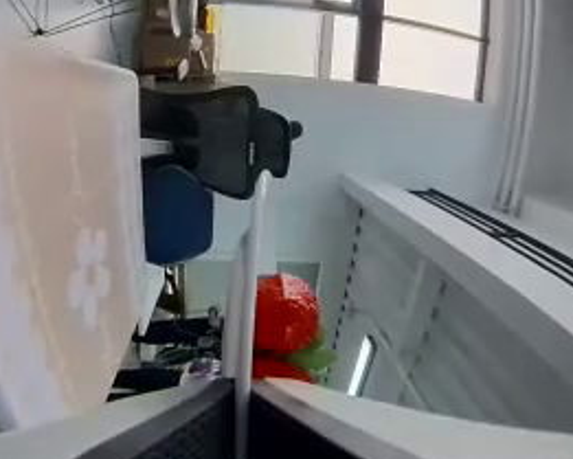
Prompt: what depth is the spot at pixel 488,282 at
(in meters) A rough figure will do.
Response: About 1.8 meters from the camera.

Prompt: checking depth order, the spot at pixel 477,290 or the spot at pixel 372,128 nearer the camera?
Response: The nearer one is the spot at pixel 477,290.

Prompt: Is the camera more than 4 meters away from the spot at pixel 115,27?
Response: No.

